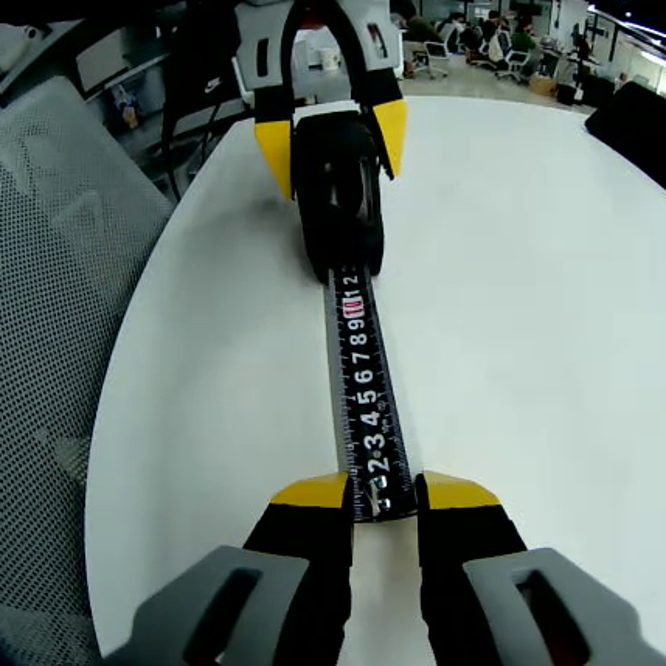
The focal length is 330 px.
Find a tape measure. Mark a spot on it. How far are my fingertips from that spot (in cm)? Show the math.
Where the fingertips would meet: pixel (386, 471), depth ≈ 12.5 cm
Tape measure: pixel (374, 455), depth ≈ 12.2 cm
Forward = object depth - fingertip depth = 12.2 - 12.5 = -0.3 cm
Right of the fingertips ≈ -0.5 cm
Down from the fingertips ≈ -0.9 cm
Distance = √(forward² + right² + down²) = √((-0.3)² + (-0.5)² + (-0.9)²) = 1.1 cm
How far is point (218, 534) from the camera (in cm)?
10.8
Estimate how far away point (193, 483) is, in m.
0.122
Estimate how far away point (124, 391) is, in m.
0.150
